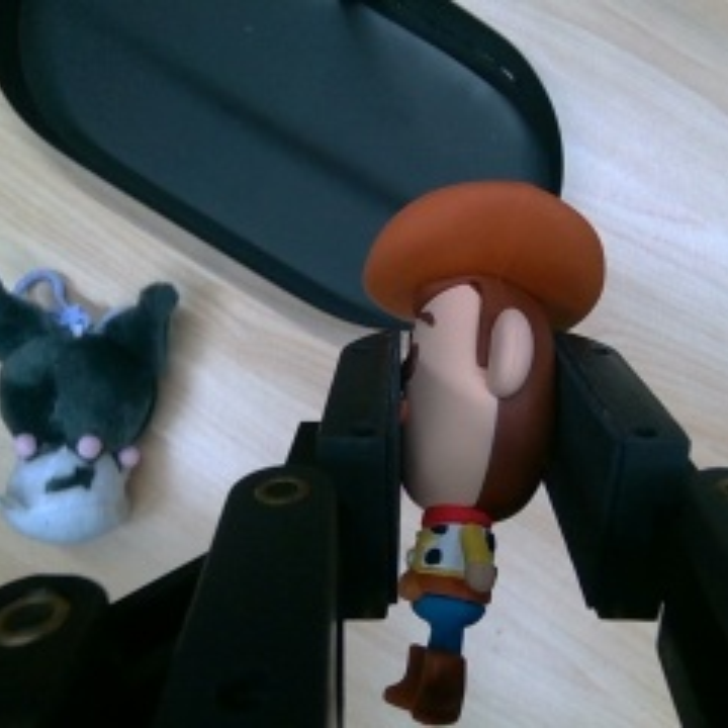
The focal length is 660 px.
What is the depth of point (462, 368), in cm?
9.5
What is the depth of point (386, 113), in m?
0.33
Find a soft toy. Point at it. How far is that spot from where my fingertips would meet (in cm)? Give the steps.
Where the fingertips would meet: at (472, 414), depth ~ 11.2 cm
Soft toy: at (80, 371), depth ~ 29.9 cm
Ahead = object depth - fingertip depth = 29.9 - 11.2 = 18.7 cm
Right of the fingertips ~ -16.3 cm
Down from the fingertips ~ -0.6 cm
Straight-line distance = sqrt(ahead**2 + right**2 + down**2) = sqrt(18.7**2 + (-16.3)**2 + (-0.6)**2) = 24.8 cm
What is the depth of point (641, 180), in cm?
33.3
